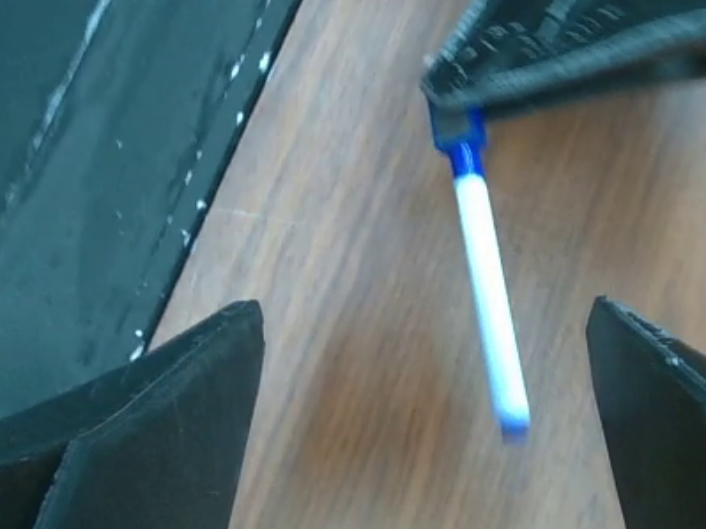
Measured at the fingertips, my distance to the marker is 6.7 cm.
